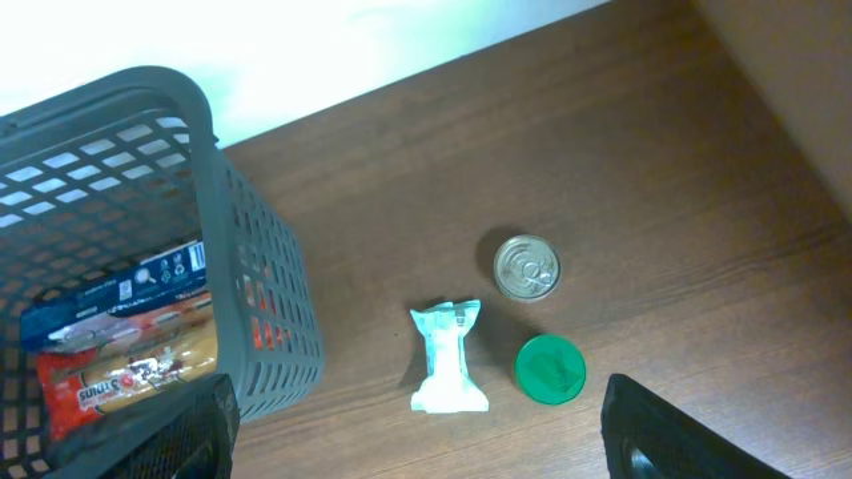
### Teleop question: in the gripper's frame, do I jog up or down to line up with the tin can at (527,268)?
down

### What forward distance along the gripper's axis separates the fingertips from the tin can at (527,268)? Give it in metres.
0.362 m

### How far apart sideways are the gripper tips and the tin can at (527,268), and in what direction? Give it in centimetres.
11.7 cm right

